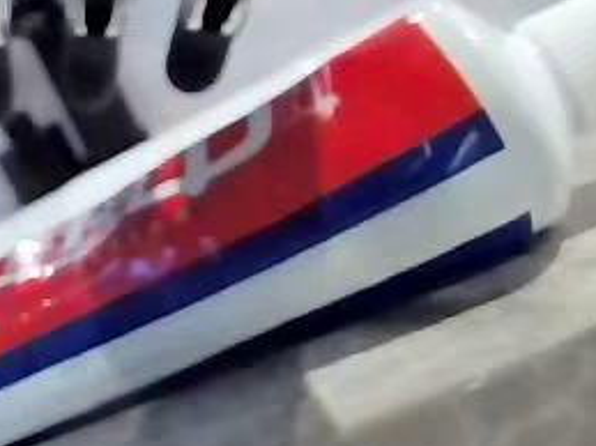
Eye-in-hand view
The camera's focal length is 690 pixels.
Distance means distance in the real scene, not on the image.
The point at <463, 343> lies at a distance from the point at <102, 368> of about 5.7 cm.
The point at <383, 366> lies at a distance from the point at <180, 274> of about 3.4 cm.
The point at <521, 329> lies at a distance from the point at <394, 345> of about 1.7 cm.
The camera depth at the point at <180, 274> is 11.5 cm.
Measured from the camera, the point at <383, 366> is 11.0 cm away.
The distance from the camera to the point at <233, 145> is 12.2 cm.
